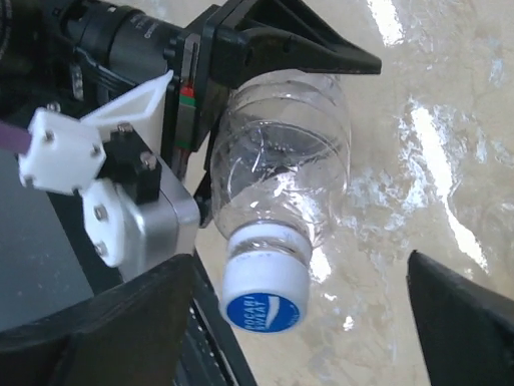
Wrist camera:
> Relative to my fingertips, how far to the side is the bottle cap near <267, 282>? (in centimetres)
1.0 cm left
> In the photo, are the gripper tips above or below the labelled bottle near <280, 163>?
below
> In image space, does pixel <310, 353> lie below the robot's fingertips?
yes
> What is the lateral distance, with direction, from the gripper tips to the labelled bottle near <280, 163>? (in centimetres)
0.8 cm left
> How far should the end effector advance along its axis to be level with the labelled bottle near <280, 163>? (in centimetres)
~3.8 cm
